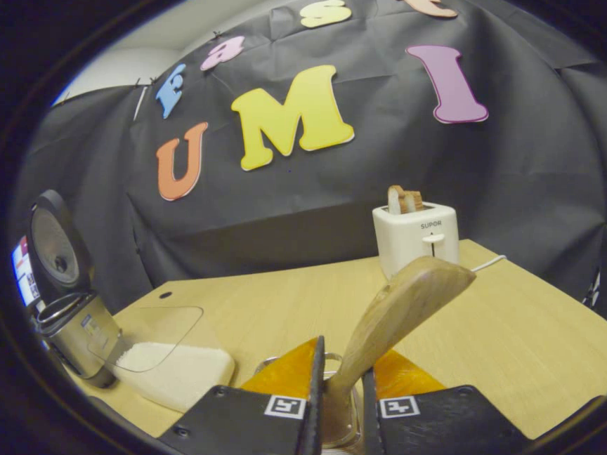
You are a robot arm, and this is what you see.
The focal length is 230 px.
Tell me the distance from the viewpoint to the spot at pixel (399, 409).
0.050m
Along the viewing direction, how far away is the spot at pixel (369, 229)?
0.602m
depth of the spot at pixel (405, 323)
0.075m
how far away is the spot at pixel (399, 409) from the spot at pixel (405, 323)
0.039m
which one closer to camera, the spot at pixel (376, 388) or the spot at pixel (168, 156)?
the spot at pixel (376, 388)
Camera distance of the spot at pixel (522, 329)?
0.173m
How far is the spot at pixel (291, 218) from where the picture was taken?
0.663m
